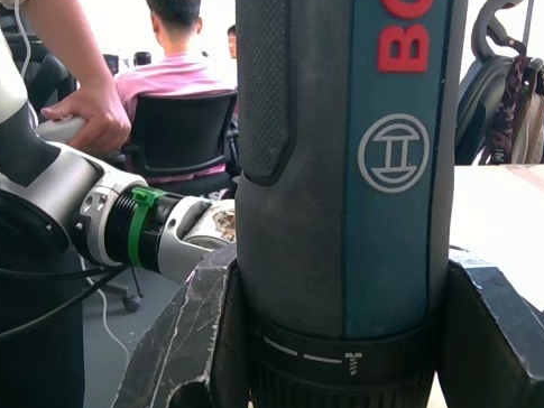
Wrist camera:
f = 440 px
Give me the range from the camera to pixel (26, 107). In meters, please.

Approximately 0.287m.

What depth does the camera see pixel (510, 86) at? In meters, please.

Looks like 0.905m.

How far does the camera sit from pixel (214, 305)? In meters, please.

The depth is 0.070m.

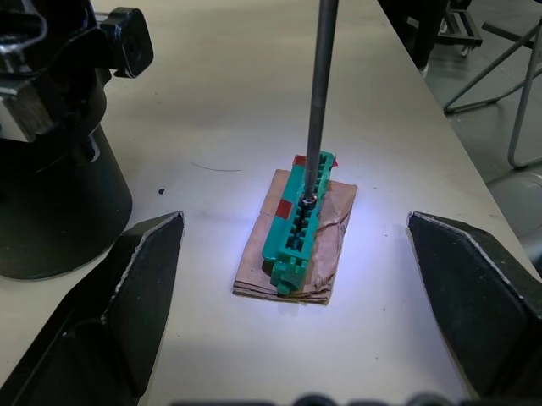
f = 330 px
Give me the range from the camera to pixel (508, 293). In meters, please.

Approximately 0.062m.

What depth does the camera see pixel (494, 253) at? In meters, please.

Looks like 0.070m.

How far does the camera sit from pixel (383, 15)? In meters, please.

The depth is 0.245m.

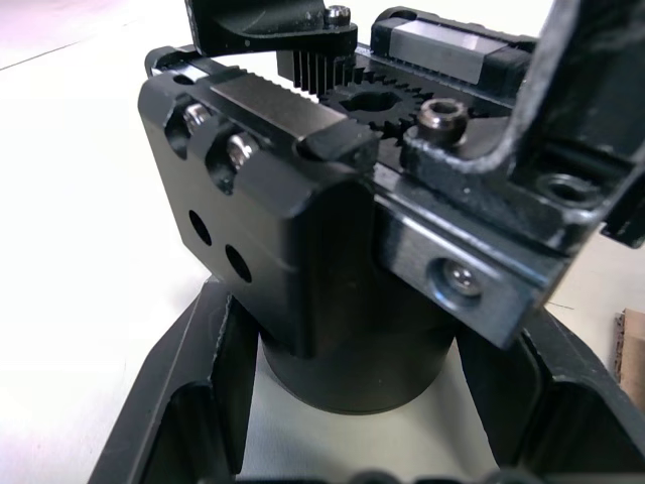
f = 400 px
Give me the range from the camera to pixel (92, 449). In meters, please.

Approximately 0.083m.

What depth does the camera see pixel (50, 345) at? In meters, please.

Looks like 0.099m.

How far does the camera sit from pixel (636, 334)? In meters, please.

The depth is 0.101m.

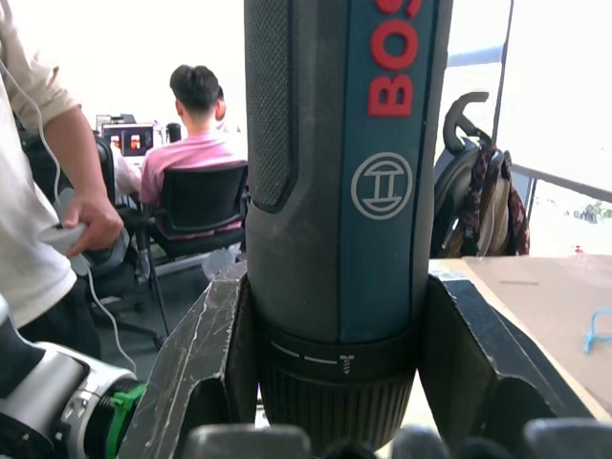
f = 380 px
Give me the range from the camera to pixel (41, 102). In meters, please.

Approximately 0.642m.

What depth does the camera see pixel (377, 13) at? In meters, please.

Looks like 0.057m.

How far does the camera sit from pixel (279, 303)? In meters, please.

The depth is 0.073m.

